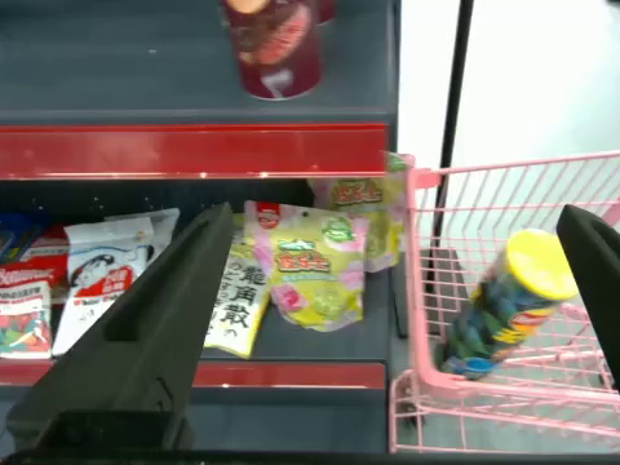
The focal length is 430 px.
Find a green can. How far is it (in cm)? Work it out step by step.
Position in the image: (506, 308)
Opposite edges: (479, 282), (527, 336)
Apparent span = √((527 - 479)² + (336 - 282)²) = 72 px
True span ≈ 6.6 cm
Distance from the camera = focal length · true span / apparent span = 430 · 6.6 / 72 = 39.4 cm
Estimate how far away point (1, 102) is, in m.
0.338
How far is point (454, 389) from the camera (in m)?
0.386
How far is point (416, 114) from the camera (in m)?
1.957
